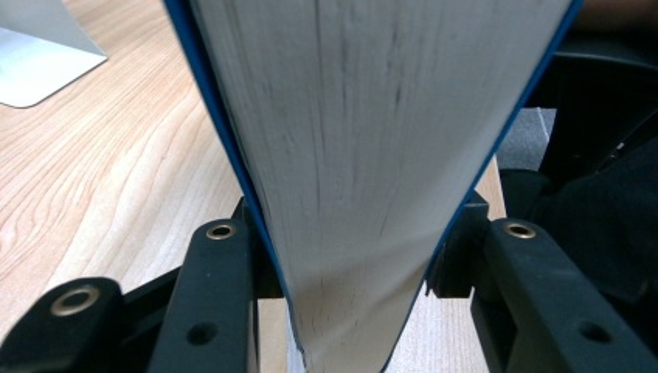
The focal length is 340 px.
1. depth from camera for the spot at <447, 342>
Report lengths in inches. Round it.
7 in
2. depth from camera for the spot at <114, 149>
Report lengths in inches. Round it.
9 in
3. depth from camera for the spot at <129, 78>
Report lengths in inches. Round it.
11 in
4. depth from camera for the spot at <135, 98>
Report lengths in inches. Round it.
11 in
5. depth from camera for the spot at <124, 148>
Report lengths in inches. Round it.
9 in
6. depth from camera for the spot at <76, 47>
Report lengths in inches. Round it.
12 in
